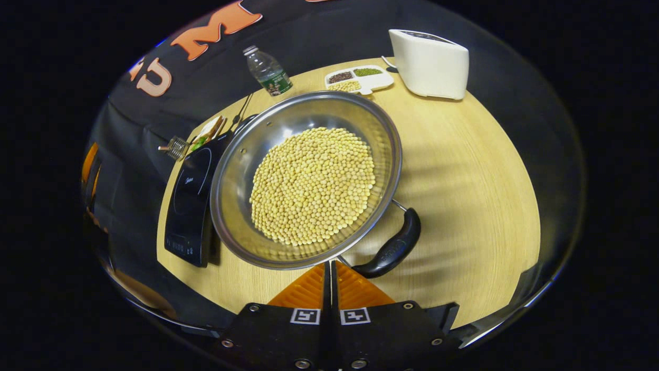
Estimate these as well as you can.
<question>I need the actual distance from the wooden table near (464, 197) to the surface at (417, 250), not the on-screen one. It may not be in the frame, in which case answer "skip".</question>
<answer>0.098 m</answer>
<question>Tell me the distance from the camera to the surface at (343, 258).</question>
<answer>0.183 m</answer>
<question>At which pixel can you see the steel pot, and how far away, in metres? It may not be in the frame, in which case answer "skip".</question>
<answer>(236, 170), 0.252 m</answer>
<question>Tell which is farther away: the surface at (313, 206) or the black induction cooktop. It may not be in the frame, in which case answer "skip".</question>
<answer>the black induction cooktop</answer>
